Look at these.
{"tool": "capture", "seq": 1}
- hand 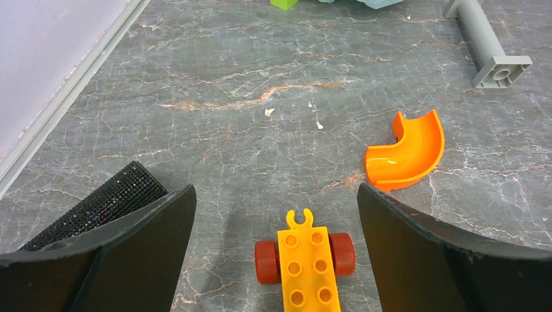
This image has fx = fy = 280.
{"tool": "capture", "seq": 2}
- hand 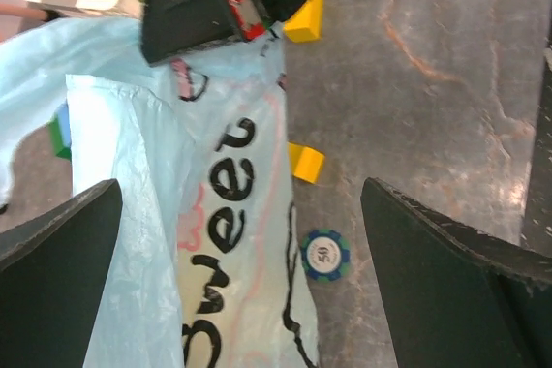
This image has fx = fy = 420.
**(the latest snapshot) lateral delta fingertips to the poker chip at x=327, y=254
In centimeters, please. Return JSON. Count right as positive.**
{"right_cm": 6.3}

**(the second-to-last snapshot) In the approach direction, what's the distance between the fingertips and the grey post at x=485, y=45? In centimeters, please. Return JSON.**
{"estimate_cm": 16.9}

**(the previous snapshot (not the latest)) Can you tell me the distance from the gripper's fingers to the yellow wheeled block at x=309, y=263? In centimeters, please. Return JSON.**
{"estimate_cm": 5.2}

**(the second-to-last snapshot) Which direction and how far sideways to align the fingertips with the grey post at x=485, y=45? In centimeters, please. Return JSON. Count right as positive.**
{"right_cm": 19.7}

